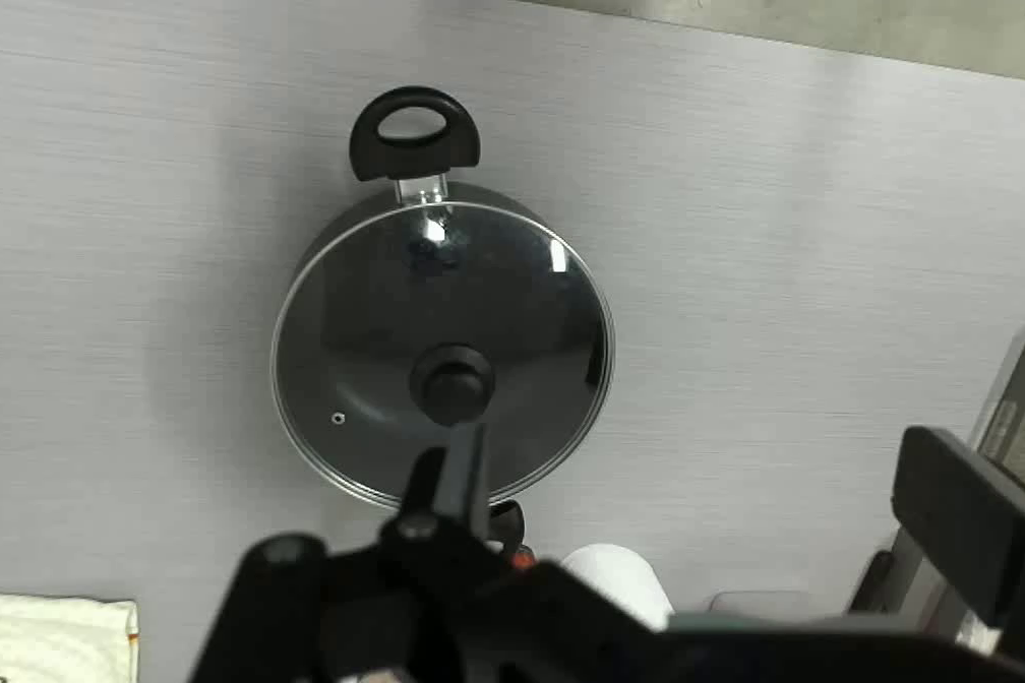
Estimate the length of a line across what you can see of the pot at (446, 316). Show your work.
Real size ≈ 25.4 cm
Opposite edges: (382, 504), (505, 196)
Size in the image = √((505 − 382)² + (504 − 196)²) = 332 px
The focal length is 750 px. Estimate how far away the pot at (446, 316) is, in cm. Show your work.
Distance = focal length × real size ÷ size in the image = 750 × 25.4 ÷ 332 = 57.4 cm
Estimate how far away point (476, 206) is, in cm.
50.1
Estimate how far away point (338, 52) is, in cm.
54.1
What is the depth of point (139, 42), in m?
0.515
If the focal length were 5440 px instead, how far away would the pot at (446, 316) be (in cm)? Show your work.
Distance = focal length × real size ÷ size in the image = 5440 × 25.4 ÷ 332 = 416.2 cm
